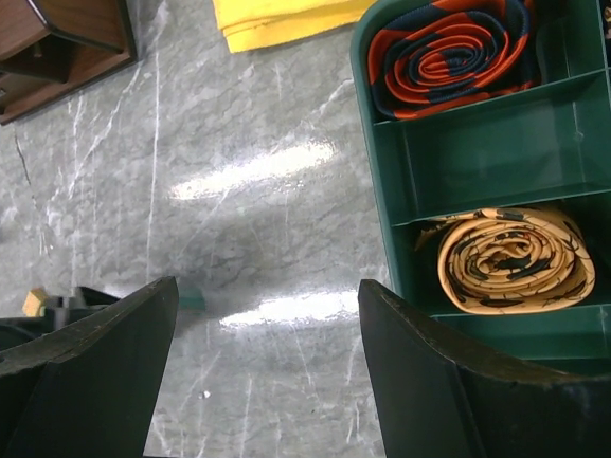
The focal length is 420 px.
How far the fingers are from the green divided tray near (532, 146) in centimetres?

22.5cm

